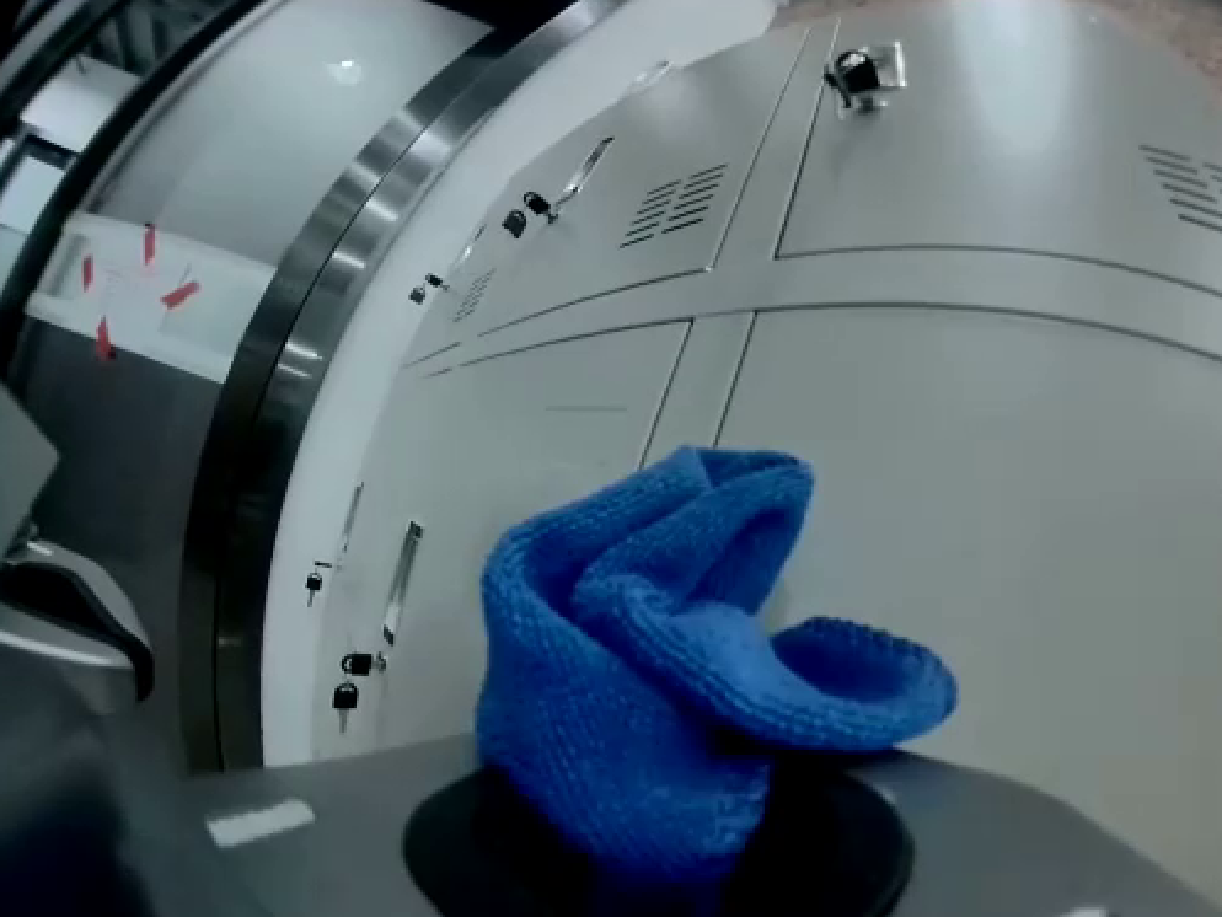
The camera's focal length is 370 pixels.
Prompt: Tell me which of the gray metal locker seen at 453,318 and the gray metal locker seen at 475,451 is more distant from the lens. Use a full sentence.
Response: Comparing the gray metal locker seen at 475,451 and the gray metal locker seen at 453,318, the more distant object is the gray metal locker seen at 453,318.

